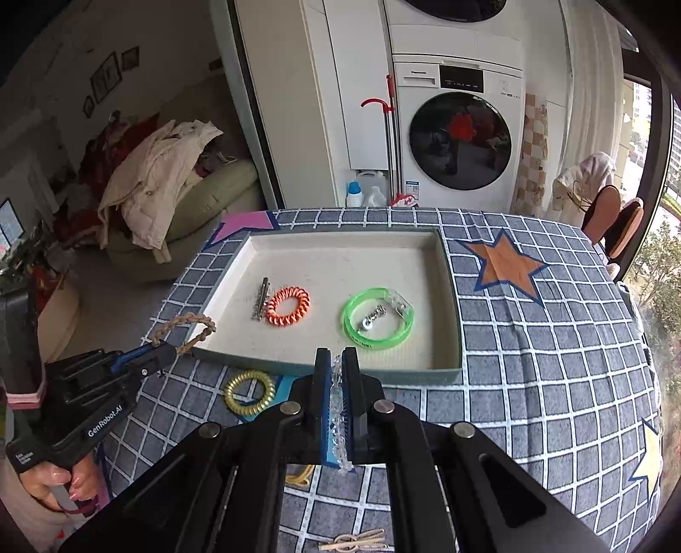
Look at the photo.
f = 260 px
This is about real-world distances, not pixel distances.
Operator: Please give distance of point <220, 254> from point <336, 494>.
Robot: 416 millimeters
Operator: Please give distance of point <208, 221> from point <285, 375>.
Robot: 863 millimeters
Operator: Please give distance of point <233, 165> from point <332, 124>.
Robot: 468 millimeters
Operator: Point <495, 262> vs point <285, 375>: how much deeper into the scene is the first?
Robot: 66 millimeters
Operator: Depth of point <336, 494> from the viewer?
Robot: 172 millimeters
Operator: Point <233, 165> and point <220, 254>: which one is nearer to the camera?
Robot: point <220, 254>
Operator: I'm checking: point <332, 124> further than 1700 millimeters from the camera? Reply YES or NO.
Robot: NO
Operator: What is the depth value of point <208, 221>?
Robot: 914 millimeters
